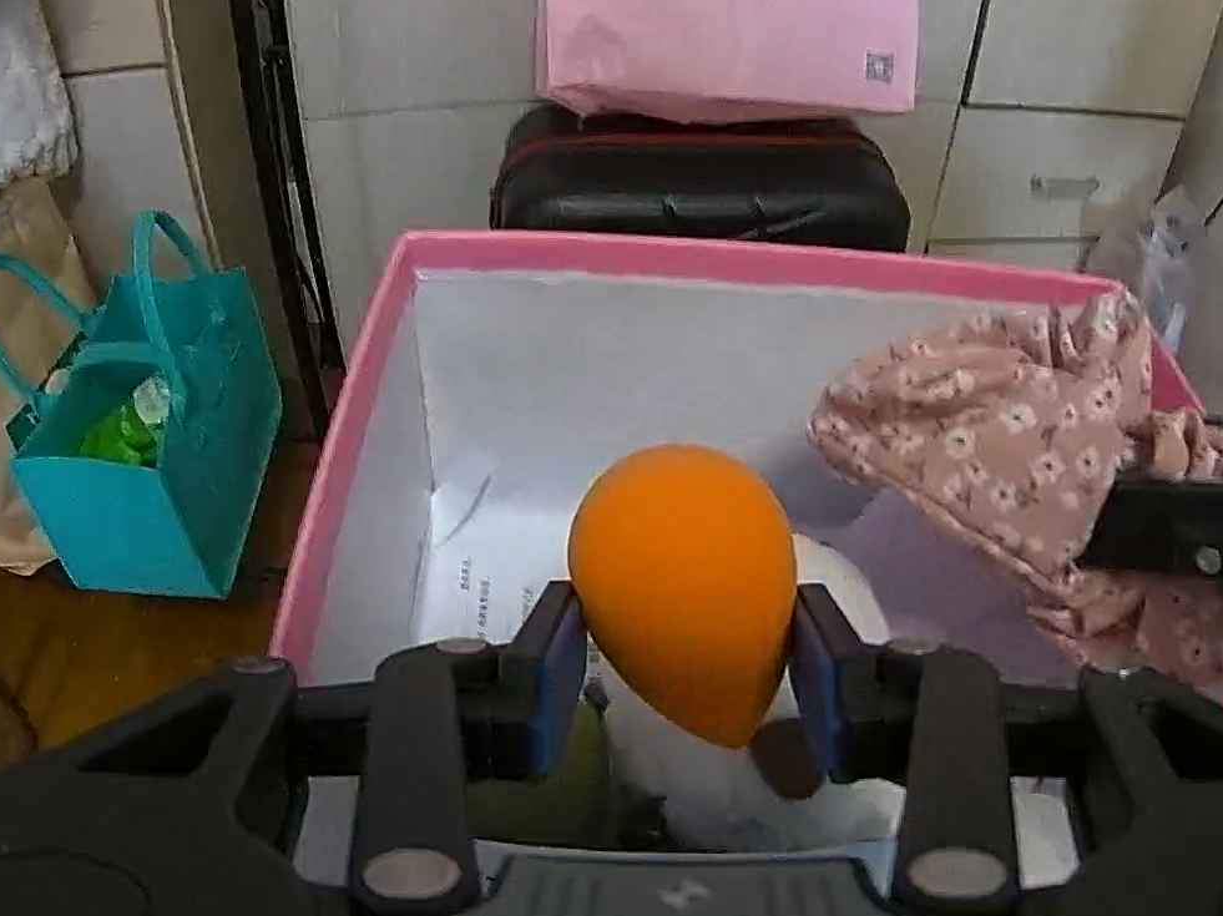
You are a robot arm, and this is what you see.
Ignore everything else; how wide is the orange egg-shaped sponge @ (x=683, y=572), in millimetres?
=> About 35 millimetres
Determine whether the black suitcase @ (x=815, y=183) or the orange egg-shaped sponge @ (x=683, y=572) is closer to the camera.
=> The orange egg-shaped sponge
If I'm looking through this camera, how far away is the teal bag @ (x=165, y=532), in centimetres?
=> About 71.5 centimetres
